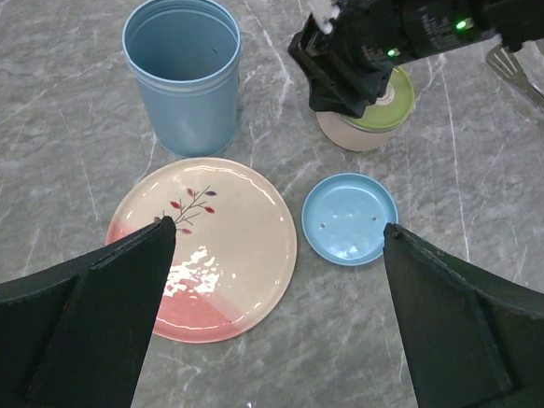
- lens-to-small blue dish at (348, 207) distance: 17.9 in.
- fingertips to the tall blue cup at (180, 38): 13.0 in.
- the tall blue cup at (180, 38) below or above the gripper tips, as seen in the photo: Above.
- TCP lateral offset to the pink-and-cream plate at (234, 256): Left 2.4 in.
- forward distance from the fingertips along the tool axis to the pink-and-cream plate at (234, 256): 4.8 in.
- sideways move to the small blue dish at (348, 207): Right 2.9 in.
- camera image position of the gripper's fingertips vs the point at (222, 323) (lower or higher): Higher.
